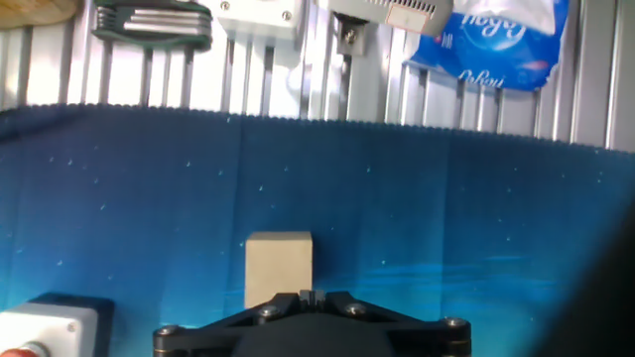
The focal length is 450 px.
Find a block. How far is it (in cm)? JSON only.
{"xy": [280, 267], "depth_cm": 39.7}
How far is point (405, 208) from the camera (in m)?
0.46
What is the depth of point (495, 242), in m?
0.47
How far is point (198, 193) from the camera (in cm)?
45.2
